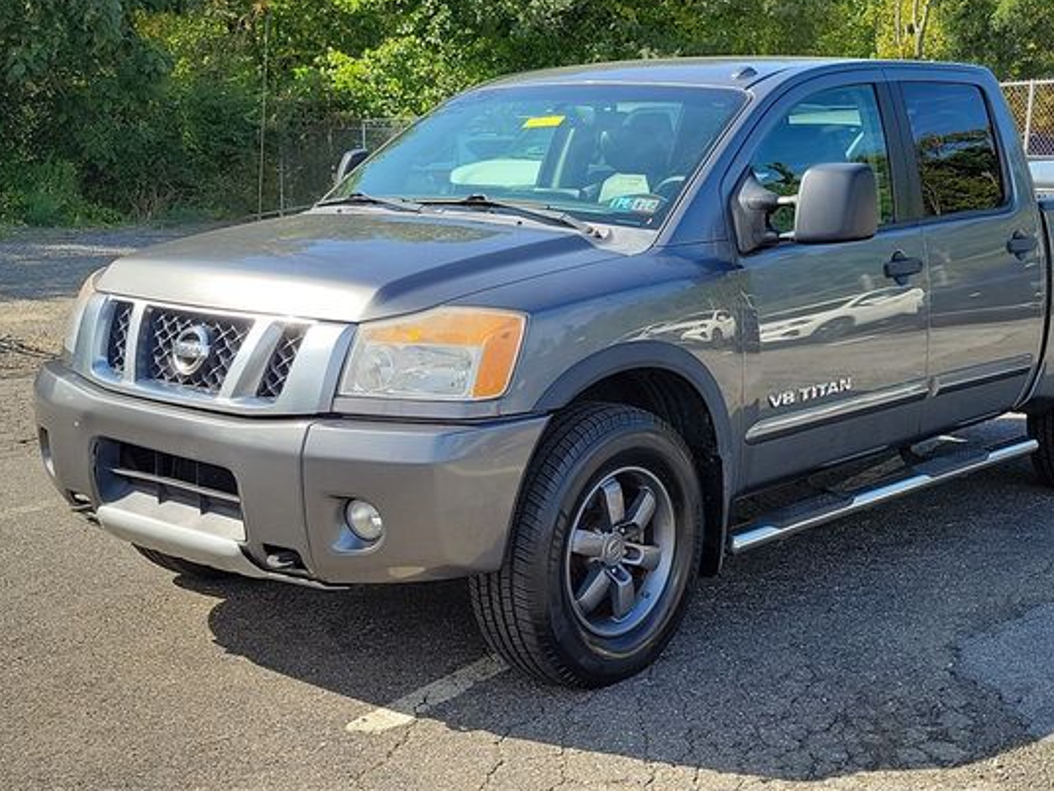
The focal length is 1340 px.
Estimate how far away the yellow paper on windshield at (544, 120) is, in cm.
495.7
